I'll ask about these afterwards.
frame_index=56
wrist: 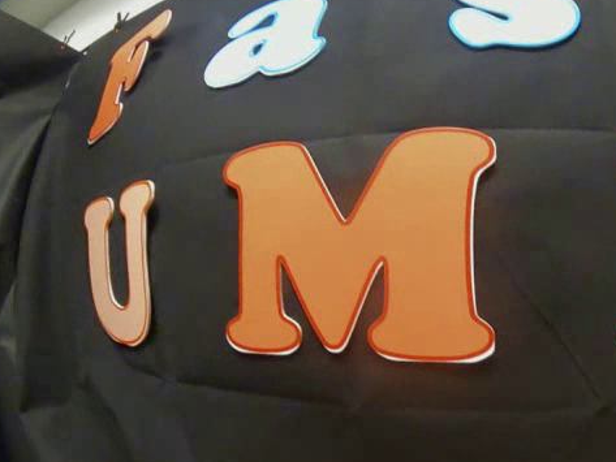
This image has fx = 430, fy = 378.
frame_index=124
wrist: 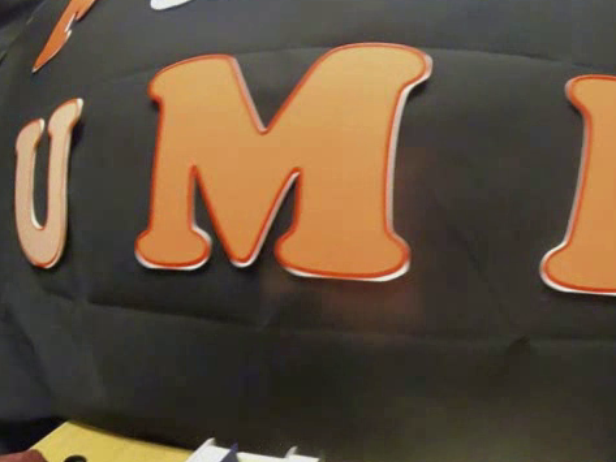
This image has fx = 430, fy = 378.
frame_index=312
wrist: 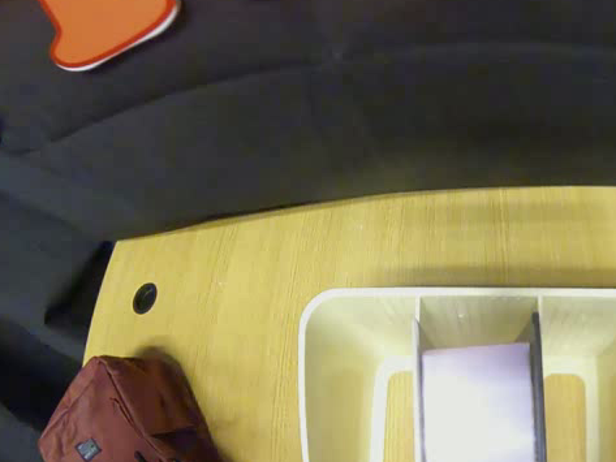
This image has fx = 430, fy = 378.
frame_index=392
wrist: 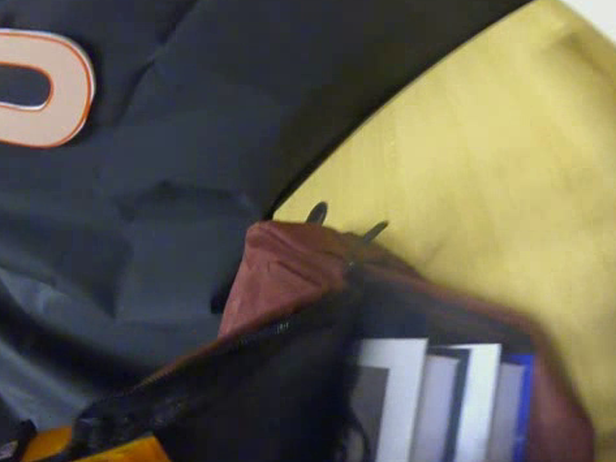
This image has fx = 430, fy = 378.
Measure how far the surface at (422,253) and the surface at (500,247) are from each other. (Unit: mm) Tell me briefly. roughly 83 millimeters
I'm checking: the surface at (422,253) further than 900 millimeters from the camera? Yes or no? no
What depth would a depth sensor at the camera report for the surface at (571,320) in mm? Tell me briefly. 203 millimeters or so.
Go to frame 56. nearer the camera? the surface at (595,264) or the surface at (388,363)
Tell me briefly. That's the surface at (595,264).
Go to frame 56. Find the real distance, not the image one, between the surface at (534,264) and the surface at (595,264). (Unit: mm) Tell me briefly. I get 74 millimeters.
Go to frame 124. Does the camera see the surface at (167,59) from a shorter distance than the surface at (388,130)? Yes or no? no
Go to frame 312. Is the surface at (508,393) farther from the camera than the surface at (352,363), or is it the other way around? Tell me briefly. The surface at (352,363) is more distant.
